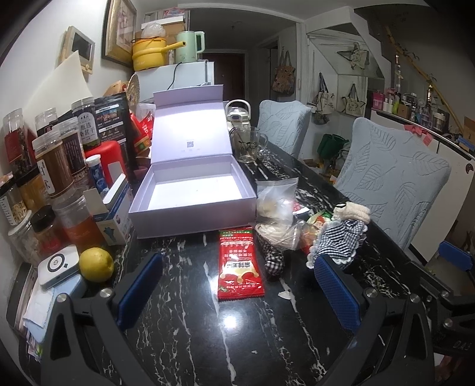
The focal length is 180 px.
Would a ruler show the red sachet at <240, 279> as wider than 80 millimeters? nope
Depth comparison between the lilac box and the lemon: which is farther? the lilac box
